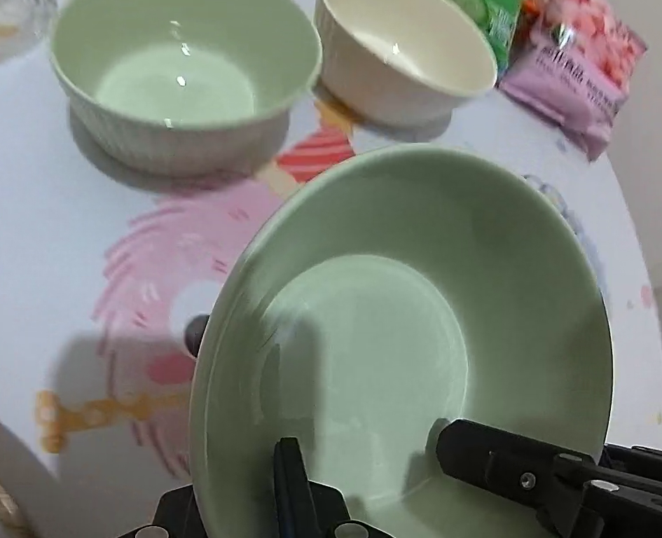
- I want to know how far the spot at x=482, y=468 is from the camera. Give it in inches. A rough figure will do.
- 4 in
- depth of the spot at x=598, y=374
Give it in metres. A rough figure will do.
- 0.11 m
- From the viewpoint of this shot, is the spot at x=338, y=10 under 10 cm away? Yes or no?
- No
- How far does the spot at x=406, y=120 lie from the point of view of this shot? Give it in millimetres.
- 240 mm
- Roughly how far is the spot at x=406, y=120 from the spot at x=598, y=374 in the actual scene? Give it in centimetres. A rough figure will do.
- 18 cm
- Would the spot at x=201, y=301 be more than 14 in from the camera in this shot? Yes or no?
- No
